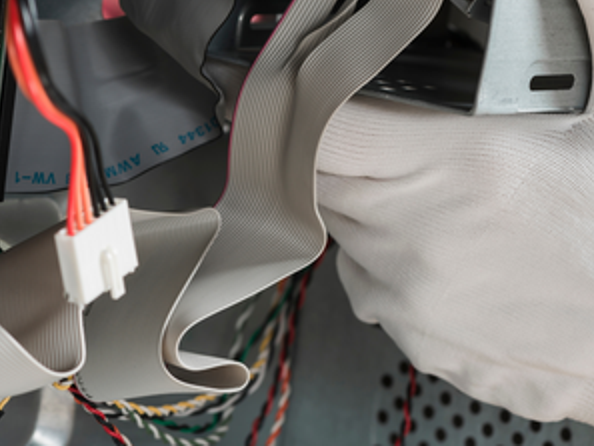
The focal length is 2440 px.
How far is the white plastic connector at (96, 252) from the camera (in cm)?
66.3
